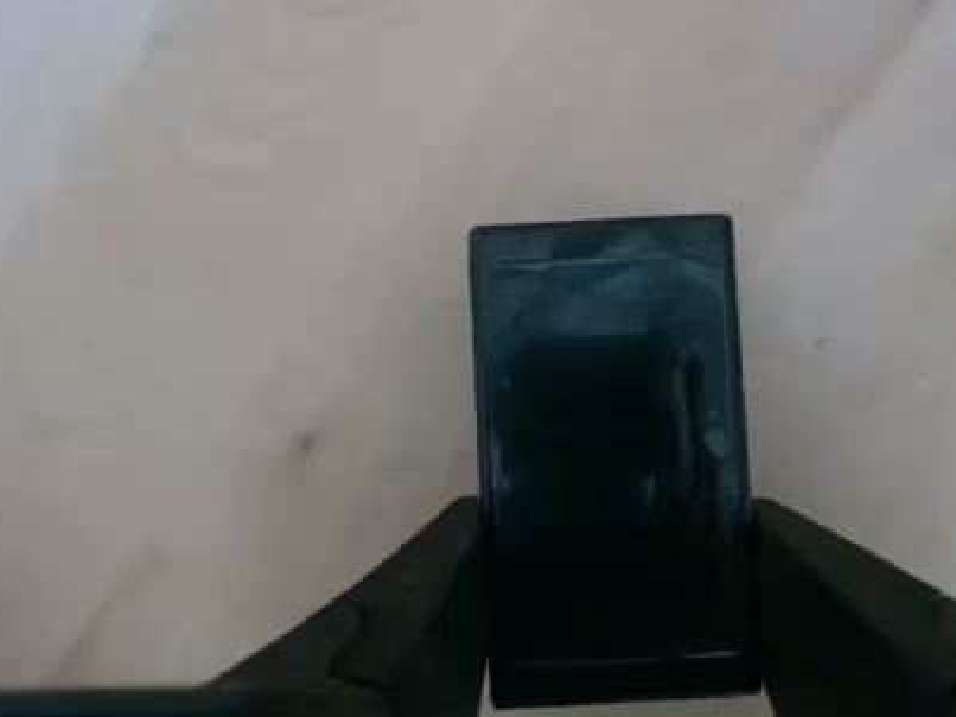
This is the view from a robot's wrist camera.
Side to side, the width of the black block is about three centimetres.
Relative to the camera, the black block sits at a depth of ten centimetres.
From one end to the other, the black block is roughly six centimetres.
